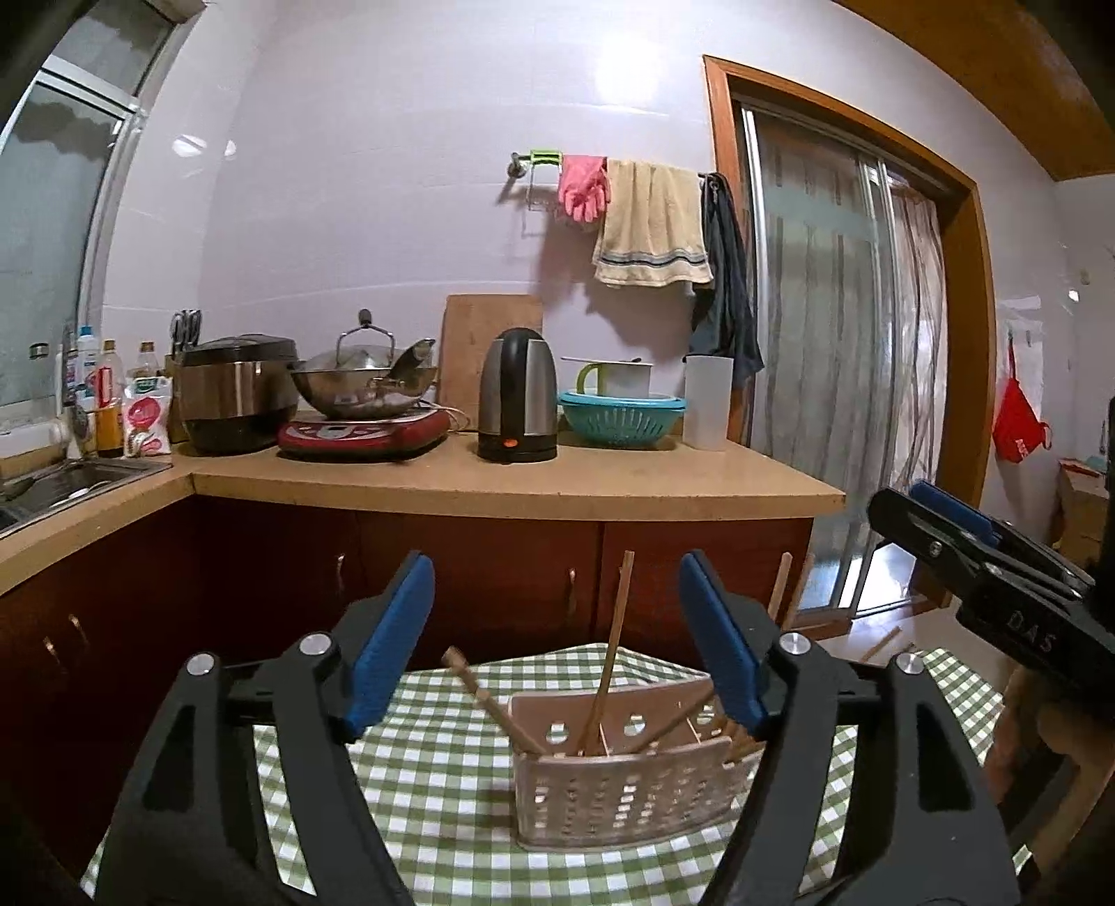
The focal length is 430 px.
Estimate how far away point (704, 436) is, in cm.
93.5
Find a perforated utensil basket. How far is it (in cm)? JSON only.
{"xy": [675, 787], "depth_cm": 21.5}
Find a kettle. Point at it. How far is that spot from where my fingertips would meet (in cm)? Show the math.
Where the fingertips would meet: pixel (556, 562), depth ~ 13.1 cm
Kettle: pixel (516, 426), depth ~ 72.4 cm
Forward = object depth - fingertip depth = 72.4 - 13.1 = 59.3 cm
Right of the fingertips ~ -6.8 cm
Down from the fingertips ~ -7.5 cm
Total distance = sqrt(forward**2 + right**2 + down**2) = sqrt(59.3**2 + (-6.8)**2 + (-7.5)**2) = 60.2 cm
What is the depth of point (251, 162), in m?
0.940
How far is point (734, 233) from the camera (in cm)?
97.0
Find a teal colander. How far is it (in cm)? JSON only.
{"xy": [601, 419], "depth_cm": 87.8}
